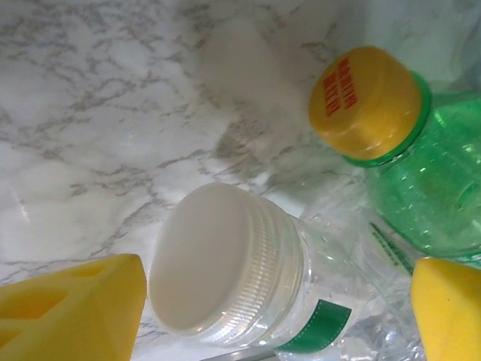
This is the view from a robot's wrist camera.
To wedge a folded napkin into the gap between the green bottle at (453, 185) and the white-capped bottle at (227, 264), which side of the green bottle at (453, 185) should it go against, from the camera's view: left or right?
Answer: Left.
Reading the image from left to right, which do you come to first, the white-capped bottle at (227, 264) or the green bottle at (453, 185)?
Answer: The white-capped bottle.
